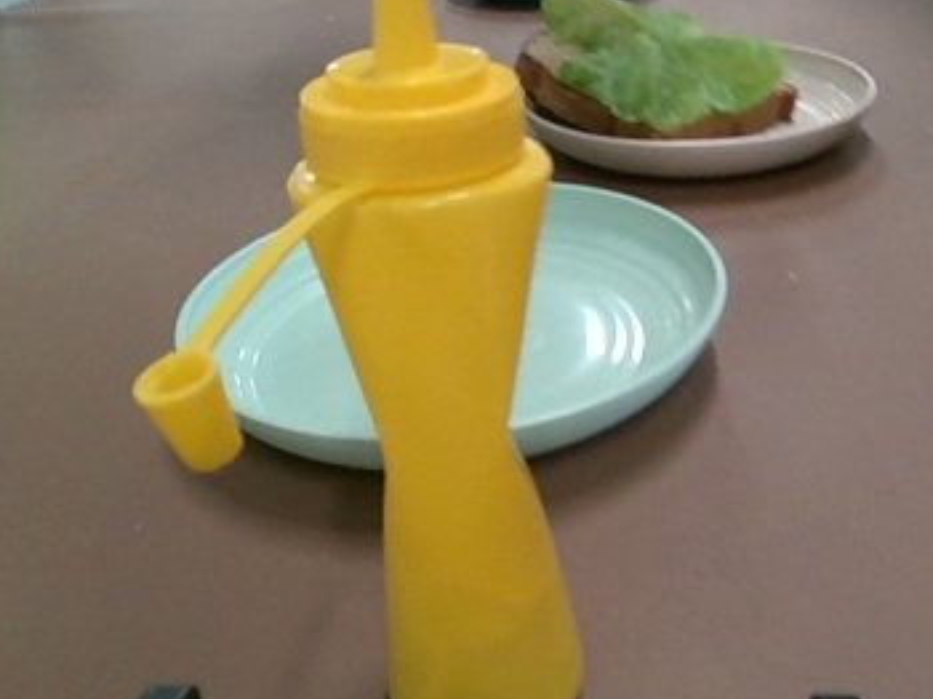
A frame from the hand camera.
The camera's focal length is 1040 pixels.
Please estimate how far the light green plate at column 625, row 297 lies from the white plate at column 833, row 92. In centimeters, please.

~25.9 cm

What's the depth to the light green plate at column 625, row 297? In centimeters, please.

~40.4 cm

